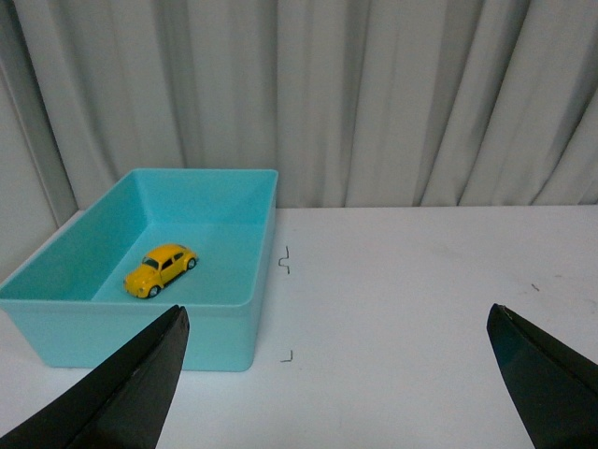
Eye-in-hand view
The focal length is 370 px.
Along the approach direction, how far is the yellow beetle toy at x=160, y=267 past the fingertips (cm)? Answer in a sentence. Measured along the approach axis, the fingertips are short of the yellow beetle toy at x=160, y=267 by 30.7 cm.
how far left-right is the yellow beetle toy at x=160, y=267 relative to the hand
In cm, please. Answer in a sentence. Measured left/right from the fingertips, the yellow beetle toy at x=160, y=267 sits 18.4 cm to the left.
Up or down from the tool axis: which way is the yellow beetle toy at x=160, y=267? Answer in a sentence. To aim directly at the yellow beetle toy at x=160, y=267, the end effector must shift, in its own frame, down.
